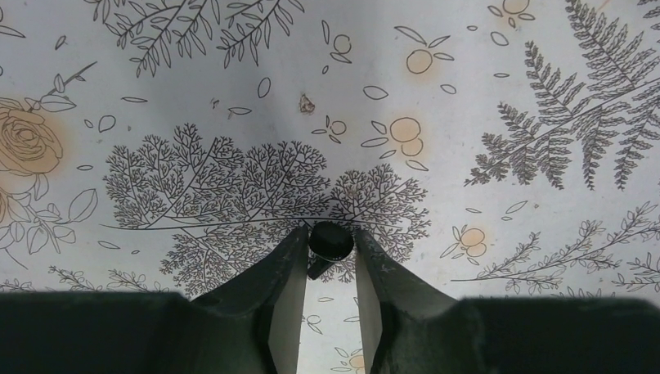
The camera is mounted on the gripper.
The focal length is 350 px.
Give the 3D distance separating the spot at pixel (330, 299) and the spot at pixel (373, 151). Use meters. 0.078 meters
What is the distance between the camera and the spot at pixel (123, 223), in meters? It's roughly 0.148 meters from the lens.
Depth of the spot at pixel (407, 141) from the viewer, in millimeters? I'd estimate 131 millimeters.
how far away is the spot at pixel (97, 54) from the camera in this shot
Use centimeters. Close to 11.7 centimeters.
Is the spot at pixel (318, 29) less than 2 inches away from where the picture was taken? No
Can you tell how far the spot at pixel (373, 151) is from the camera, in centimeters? The depth is 13.3 centimeters.
